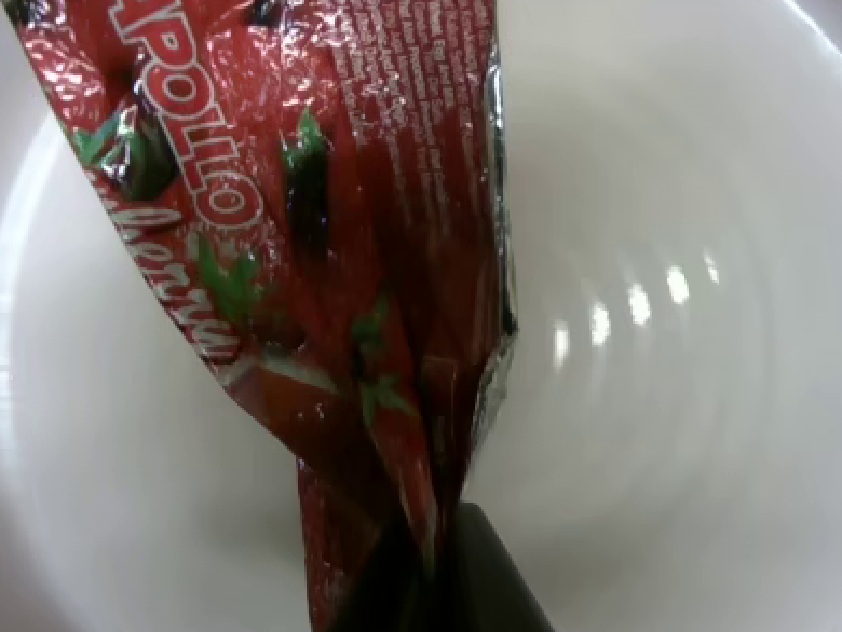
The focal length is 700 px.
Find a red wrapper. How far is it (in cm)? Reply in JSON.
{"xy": [257, 31], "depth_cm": 7.9}
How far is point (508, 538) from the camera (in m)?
0.12
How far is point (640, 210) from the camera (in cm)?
11.8
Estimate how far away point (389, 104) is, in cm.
8.3
